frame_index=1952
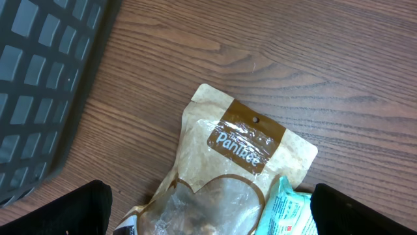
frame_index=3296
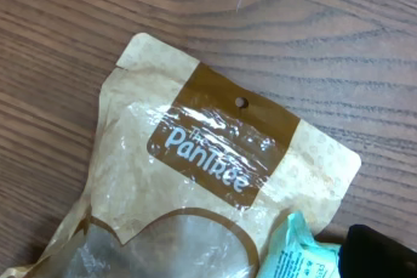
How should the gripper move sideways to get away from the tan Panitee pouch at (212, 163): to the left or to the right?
Left

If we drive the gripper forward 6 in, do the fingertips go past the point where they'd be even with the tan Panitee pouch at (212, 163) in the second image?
Yes

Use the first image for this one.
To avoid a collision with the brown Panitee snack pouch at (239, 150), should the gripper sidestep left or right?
Left

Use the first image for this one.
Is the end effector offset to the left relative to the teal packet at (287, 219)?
Yes

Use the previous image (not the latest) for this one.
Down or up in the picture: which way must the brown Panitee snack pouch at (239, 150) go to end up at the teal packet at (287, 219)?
Down

